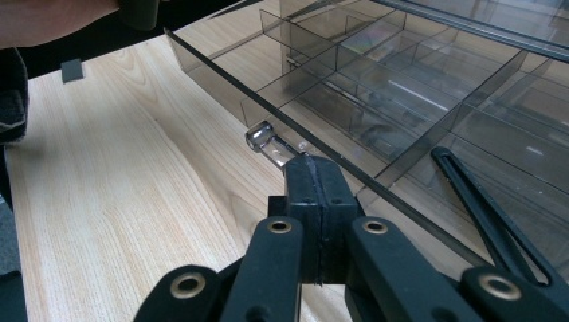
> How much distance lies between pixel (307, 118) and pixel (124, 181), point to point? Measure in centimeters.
Estimated: 15.2 cm.
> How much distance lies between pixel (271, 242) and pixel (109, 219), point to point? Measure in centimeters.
Estimated: 17.4 cm.
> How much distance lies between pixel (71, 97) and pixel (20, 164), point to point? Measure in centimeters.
Estimated: 9.1 cm.
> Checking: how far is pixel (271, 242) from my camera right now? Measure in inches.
I'd estimate 2.6 in.
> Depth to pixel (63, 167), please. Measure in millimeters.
Estimated at 230 mm.
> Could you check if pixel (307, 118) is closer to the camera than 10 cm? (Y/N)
N
